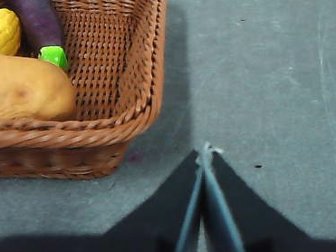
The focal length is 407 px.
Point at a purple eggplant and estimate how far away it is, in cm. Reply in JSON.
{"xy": [36, 17], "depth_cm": 35.4}
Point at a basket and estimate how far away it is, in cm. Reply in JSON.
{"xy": [124, 45], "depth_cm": 40.0}
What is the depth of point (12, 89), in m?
0.24
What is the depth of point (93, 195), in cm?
26.4
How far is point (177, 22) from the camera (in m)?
0.48
